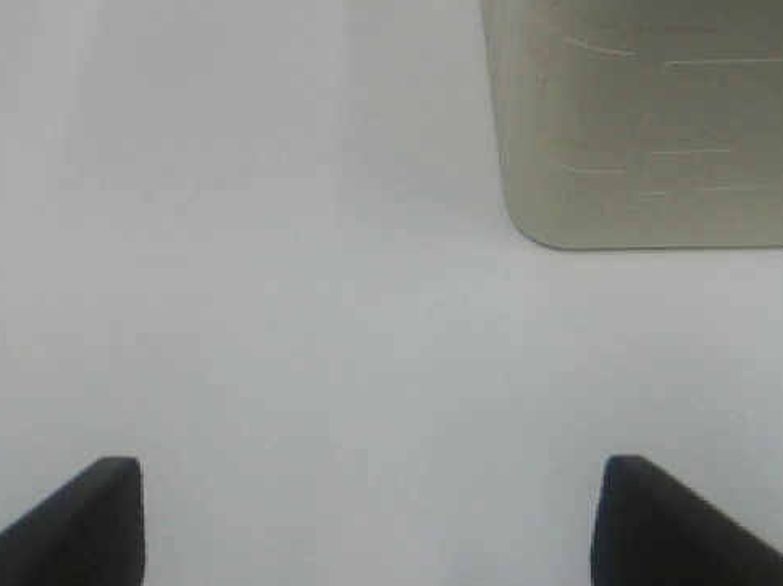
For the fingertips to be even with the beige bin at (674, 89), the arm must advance 9 in.
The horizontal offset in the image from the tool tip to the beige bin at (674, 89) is 5 in to the right.
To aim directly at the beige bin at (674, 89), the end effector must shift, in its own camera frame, up.
